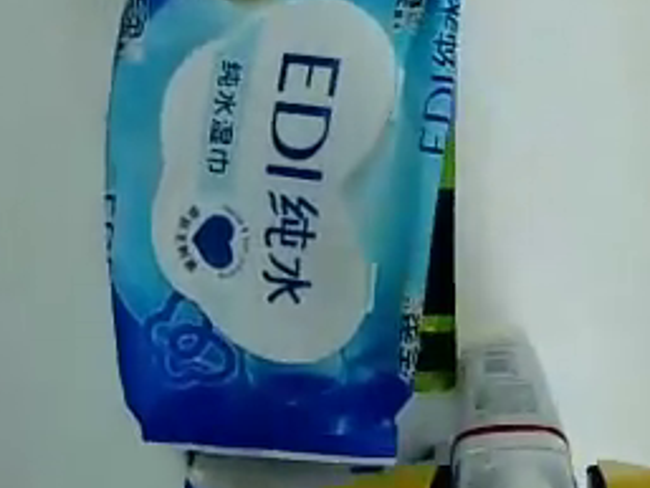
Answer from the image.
Q1. Check the photo: how much farther is pixel column 620, row 400 than pixel column 208, row 82?
A1. 1.2 inches

Q2. Out of pixel column 226, row 178 and pixel column 428, row 476, which one is the farther away?
A2. Pixel column 226, row 178

Q3. distance from camera to pixel column 373, row 145?
A3. 5.9 inches

Q4. Depth reading at pixel column 524, row 347?
A4. 6.8 inches

Q5. What distance is pixel column 552, row 24 from the camera at?
A5. 6.7 inches

